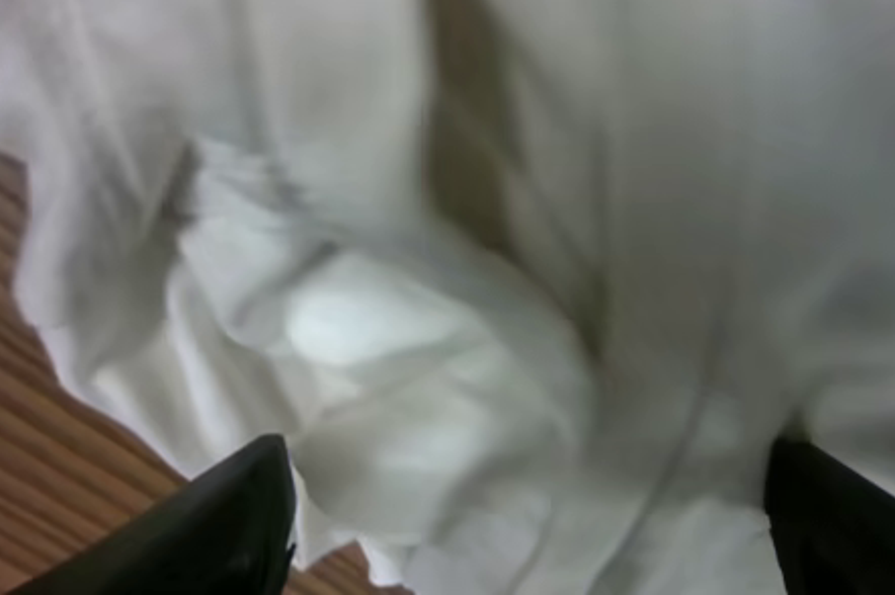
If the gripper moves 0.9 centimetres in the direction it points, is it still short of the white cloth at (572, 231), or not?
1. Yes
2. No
1. Yes
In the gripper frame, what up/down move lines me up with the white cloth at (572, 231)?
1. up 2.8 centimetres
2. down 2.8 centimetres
1. up 2.8 centimetres
